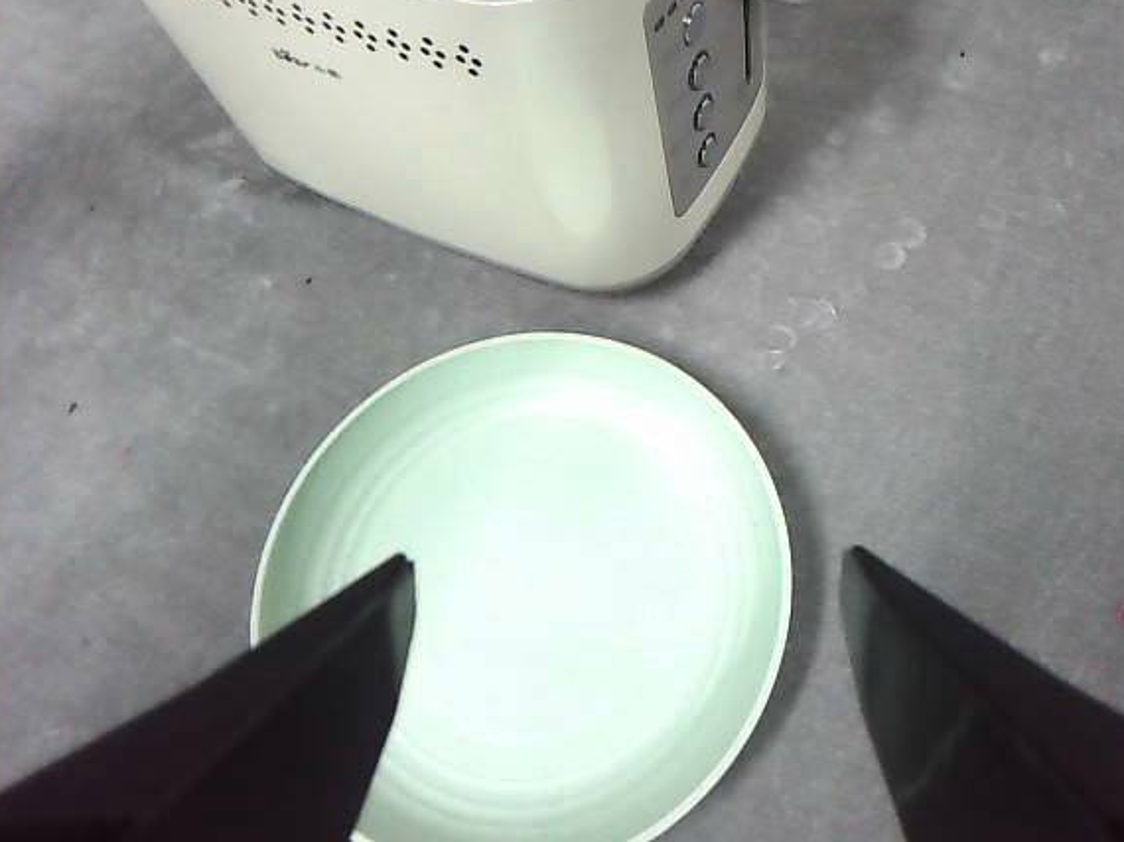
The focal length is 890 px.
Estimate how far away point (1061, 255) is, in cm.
38.5
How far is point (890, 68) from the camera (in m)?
0.451
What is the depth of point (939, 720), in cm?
9.1
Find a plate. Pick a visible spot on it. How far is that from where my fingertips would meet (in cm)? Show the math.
Where the fingertips would meet: at (634, 579), depth ≈ 12.3 cm
Plate: at (553, 564), depth ≈ 34.9 cm
Ahead = object depth - fingertip depth = 34.9 - 12.3 = 22.6 cm
Right of the fingertips ≈ -3.0 cm
Down from the fingertips ≈ 4.9 cm
Distance = √(ahead² + right² + down²) = √(22.6² + (-3.0)² + 4.9²) = 23.3 cm
